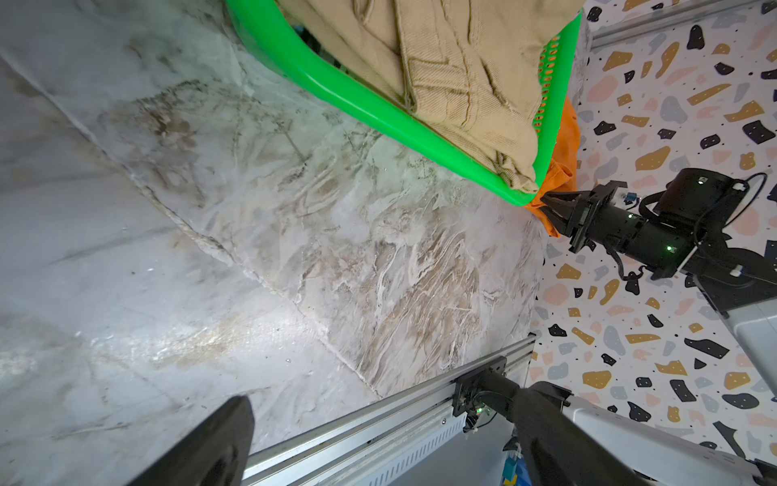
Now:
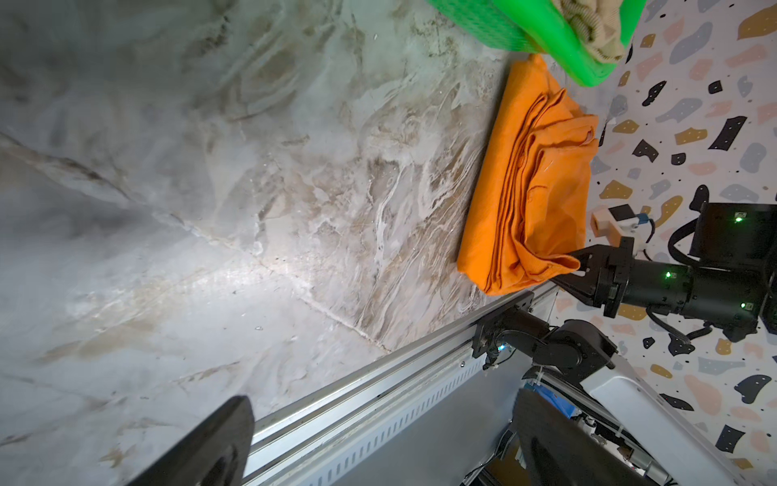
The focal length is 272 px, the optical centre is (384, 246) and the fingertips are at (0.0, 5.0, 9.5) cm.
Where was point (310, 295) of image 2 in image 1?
[326, 338]
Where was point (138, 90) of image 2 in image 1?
[254, 201]
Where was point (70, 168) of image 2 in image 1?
[210, 242]
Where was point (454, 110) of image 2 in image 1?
[434, 210]
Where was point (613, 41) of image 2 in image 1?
[528, 184]
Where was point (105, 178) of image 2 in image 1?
[225, 248]
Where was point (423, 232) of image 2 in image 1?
[411, 296]
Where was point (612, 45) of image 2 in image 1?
[528, 185]
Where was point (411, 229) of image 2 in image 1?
[403, 293]
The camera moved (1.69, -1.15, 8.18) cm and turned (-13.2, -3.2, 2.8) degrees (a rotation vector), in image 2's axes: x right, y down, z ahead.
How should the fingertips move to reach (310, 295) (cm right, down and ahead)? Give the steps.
In image 1: (326, 338)
Lens distortion: small
Corrected for the turn = (326, 338) rotated by (13.2, 3.2, -2.8) degrees = (347, 274)
Disparity in x = 347 − 310 = 37 px
Pixels from centre = 347 − 384 = -37 px
Depth = (focal length × move right − pixels from centre × move ahead) / disparity = (272 × 1.69 − (-37) × 8.18) / 37 = (459.68 − (-302.66)) / 37 = 762.34 / 37 = 20.6 cm
Right of the camera ≈ -5.6 cm
Down from the camera ≈ 3.5 cm
Offset = (right, down, depth) − fingertips = (-5.6, 3.5, 20.6) − (0.0, 5.0, 9.5) = (-5.6, -1.5, 11.1) cm
Between the fingers? no
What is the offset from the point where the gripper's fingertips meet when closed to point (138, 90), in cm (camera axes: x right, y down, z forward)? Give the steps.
In image 1: (254, 201)
Lens distortion: small
Corrected for the turn = (254, 201) rotated by (13.2, 3.2, -2.8) degrees = (261, 141)
Disparity in x = 261 − 138 = 123 px
Pixels from centre = 261 − 384 = -123 px
Depth = (focal length × move right − pixels from centre × move ahead) / disparity = (272 × 1.69 − (-123) × 8.18) / 123 = (459.68 − (-1006.14)) / 123 = 1465.82 / 123 = 11.9 cm
Right of the camera ≈ -10.8 cm
Down from the camera ≈ -6.4 cm
Offset = (right, down, depth) − fingertips = (-10.8, -6.4, 11.9) − (0.0, 5.0, 9.5) = (-10.8, -11.4, 2.4) cm
Between the fingers? no
